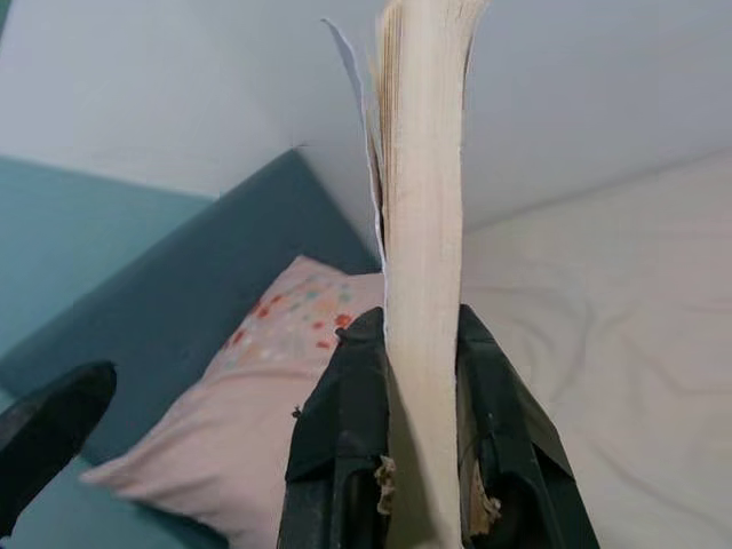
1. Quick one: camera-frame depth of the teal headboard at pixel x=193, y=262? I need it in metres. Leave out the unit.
0.951
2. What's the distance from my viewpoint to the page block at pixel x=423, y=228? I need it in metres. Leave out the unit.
0.093
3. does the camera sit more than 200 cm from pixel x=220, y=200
no
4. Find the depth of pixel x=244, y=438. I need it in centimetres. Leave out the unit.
70.5
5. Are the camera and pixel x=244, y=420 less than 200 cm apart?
yes
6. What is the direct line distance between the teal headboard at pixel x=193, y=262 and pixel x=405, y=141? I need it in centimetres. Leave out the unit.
92.3
